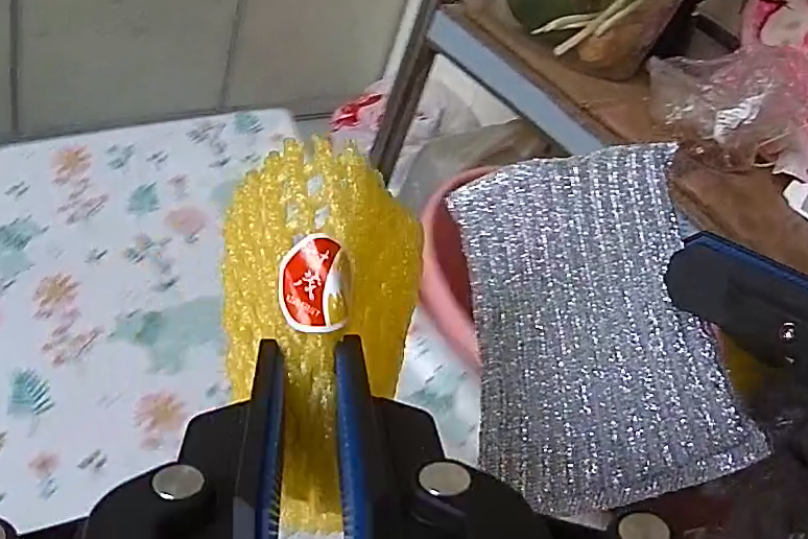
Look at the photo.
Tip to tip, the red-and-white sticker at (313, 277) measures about 1.9 cm.
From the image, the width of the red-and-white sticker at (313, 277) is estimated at 1.3 cm.
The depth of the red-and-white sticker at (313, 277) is 12.2 cm.
